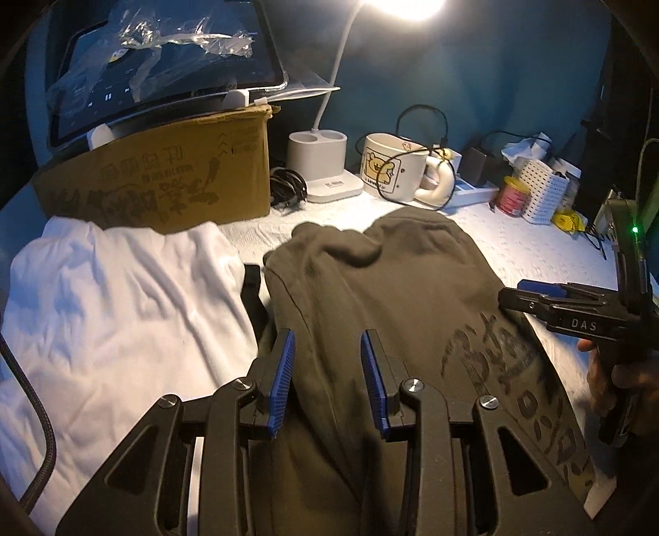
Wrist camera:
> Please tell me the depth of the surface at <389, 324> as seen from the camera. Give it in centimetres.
17.6 cm
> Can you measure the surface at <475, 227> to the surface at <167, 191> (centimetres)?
39.9 cm
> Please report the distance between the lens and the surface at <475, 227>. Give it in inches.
13.1 in
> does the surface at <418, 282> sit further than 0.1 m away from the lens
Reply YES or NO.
YES
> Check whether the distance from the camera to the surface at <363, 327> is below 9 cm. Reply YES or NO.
NO
